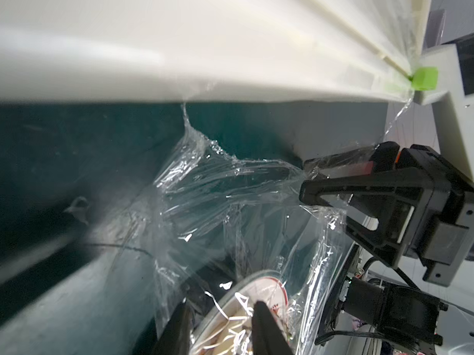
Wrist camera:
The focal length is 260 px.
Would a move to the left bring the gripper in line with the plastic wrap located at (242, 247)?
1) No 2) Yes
1
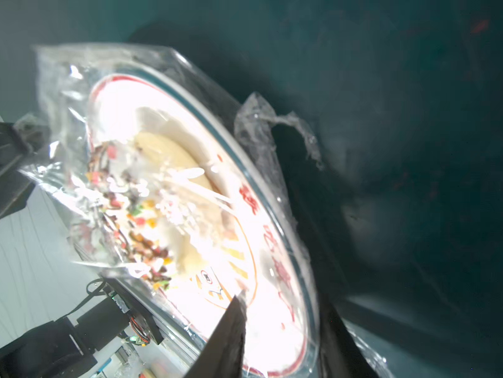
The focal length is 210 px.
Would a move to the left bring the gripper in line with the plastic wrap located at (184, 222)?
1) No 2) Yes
2
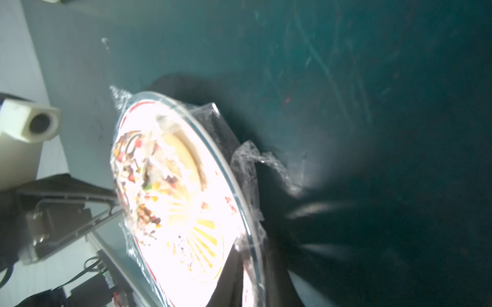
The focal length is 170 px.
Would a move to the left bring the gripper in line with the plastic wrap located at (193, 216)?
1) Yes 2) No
1
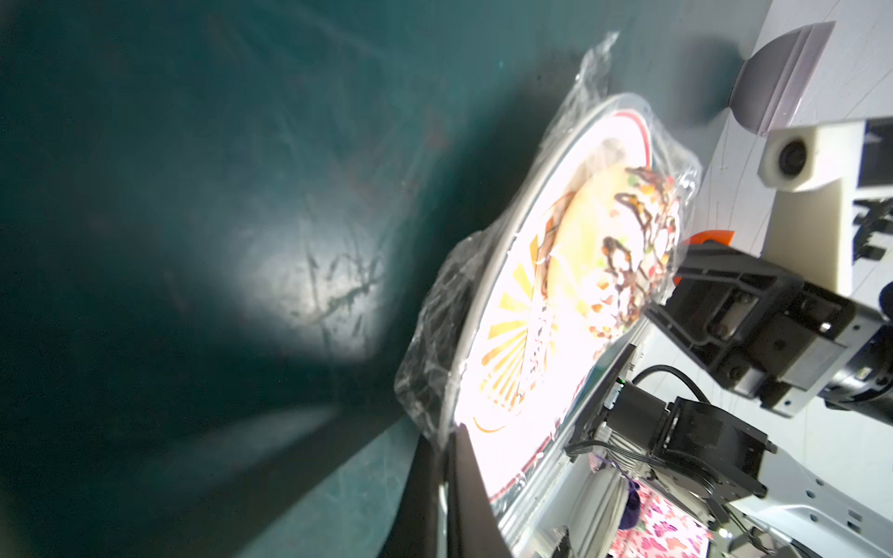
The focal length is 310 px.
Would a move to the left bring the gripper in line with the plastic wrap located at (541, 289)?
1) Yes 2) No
2
